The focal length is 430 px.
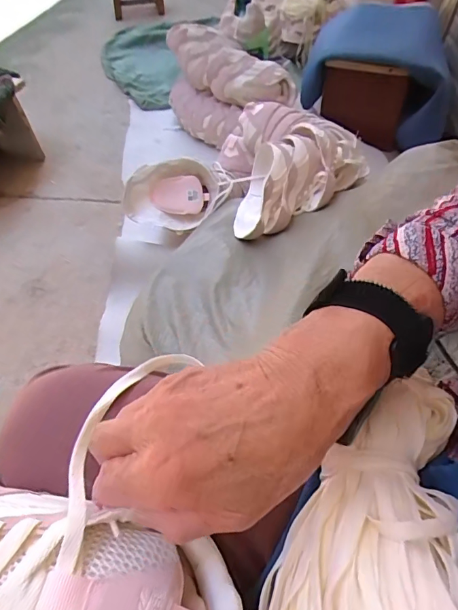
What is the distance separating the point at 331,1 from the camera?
6.683 ft

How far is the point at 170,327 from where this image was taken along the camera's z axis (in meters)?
0.66

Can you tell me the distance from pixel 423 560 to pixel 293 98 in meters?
1.46

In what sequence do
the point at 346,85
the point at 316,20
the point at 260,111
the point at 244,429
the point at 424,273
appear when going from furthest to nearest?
the point at 316,20
the point at 346,85
the point at 260,111
the point at 424,273
the point at 244,429

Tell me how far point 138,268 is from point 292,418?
0.81m

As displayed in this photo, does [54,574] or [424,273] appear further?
[424,273]

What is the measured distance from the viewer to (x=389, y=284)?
0.22 metres

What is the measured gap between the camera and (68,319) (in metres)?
0.93

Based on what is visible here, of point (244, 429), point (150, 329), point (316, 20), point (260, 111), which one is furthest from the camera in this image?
point (316, 20)

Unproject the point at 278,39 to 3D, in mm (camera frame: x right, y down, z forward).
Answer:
(235, -1248, 2015)

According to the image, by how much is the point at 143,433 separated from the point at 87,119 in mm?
1683

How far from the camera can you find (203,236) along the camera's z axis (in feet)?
2.65

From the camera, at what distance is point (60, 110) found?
5.348ft

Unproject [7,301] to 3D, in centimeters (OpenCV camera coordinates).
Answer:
(-50.4, -0.8, 97.2)

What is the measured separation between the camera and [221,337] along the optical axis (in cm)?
63.1

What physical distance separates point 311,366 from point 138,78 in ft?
6.36

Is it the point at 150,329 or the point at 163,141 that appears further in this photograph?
the point at 163,141

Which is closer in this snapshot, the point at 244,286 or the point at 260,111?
the point at 244,286

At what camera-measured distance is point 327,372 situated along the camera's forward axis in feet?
0.63

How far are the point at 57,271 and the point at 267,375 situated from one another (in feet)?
3.09

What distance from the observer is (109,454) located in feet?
0.69

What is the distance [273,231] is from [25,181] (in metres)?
0.87

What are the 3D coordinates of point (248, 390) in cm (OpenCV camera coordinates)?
(0.9, 3.9, 19.3)
